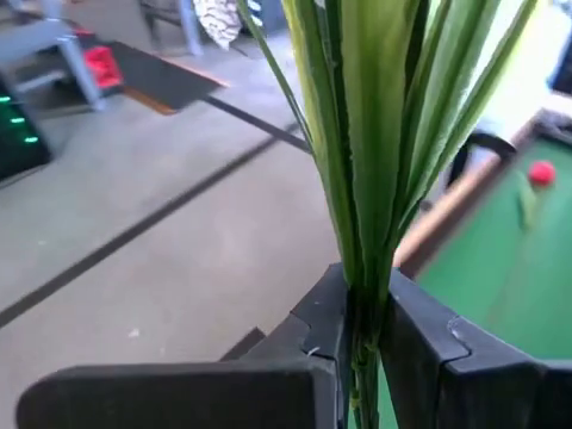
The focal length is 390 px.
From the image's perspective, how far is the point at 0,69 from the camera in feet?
6.919

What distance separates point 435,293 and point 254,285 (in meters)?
1.114

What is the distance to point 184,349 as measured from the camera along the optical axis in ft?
4.502

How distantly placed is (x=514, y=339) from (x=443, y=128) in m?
0.436

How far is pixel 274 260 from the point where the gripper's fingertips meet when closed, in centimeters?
150.2

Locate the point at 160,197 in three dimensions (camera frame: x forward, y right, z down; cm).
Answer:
(196.9, -60.9, -8.4)

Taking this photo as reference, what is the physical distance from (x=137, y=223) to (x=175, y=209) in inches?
7.01

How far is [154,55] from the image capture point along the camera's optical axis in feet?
10.426

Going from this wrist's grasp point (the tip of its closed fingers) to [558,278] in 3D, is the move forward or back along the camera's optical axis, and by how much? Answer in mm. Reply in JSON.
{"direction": "forward", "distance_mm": 351}

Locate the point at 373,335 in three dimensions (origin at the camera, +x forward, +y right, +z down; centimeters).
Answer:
(9.4, 2.2, 3.0)

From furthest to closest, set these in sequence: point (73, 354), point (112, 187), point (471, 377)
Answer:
1. point (112, 187)
2. point (73, 354)
3. point (471, 377)

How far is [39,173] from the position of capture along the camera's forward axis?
2216 millimetres

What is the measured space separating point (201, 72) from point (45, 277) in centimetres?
182.1

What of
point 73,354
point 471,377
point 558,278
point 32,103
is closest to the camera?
point 471,377

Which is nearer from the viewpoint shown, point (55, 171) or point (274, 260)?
point (274, 260)

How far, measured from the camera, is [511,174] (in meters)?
0.599

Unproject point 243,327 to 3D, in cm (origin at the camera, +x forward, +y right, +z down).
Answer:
(140.4, -14.8, 40.4)

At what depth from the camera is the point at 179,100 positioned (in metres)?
2.637

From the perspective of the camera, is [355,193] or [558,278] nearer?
[355,193]

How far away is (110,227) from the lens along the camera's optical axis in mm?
1857

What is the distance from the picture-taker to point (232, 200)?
1887 mm

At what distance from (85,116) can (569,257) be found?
277.7 centimetres

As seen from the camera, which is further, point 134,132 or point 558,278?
point 134,132

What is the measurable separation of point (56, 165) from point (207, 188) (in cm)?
92.3

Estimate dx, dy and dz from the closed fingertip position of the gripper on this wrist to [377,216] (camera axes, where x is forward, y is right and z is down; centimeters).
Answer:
(-2.2, -0.1, -2.0)

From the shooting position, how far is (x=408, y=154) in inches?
3.23

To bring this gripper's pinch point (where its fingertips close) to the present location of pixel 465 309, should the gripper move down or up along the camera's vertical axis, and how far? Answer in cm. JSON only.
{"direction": "down", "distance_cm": 9.6}
